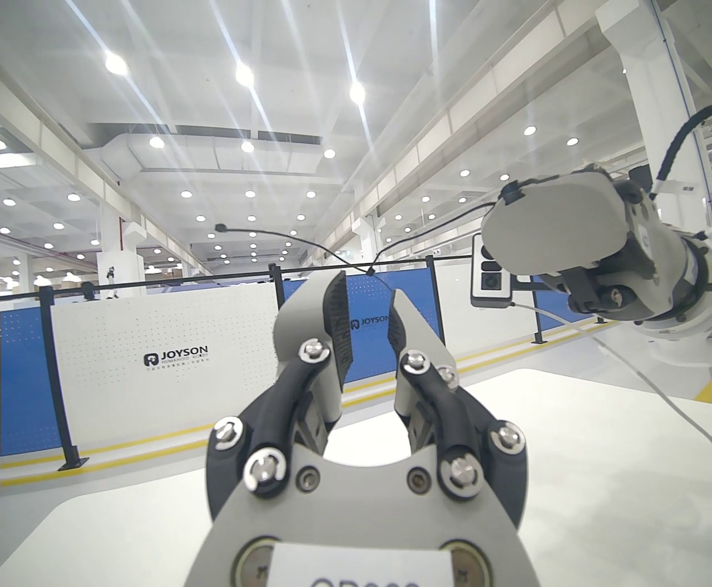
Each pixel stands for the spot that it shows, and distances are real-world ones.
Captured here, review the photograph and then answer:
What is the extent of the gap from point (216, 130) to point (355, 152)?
2.233 meters

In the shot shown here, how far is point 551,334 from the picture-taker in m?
3.094

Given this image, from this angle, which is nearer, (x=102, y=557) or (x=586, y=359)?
(x=102, y=557)

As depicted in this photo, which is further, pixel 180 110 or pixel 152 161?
pixel 152 161

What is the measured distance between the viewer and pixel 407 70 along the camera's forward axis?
346.0 cm

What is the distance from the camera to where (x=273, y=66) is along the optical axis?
3065mm

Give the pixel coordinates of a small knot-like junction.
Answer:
[369,271]

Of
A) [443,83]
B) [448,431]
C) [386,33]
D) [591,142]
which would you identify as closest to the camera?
[448,431]

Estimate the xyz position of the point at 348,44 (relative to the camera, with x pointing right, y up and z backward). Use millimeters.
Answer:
(-149, 2941, -2998)

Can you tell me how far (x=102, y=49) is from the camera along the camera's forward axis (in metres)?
2.426

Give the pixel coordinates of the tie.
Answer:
[278,233]

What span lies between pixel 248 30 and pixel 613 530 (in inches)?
162.03

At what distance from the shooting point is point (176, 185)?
4.520 metres

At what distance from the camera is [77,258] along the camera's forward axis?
5.027 meters

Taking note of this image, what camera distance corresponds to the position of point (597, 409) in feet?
1.408

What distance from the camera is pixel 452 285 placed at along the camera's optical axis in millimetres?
2626

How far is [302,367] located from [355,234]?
20.150 ft

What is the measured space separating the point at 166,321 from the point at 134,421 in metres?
0.739

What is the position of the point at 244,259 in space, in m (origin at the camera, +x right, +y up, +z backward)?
(-2.899, 0.849, -6.606)
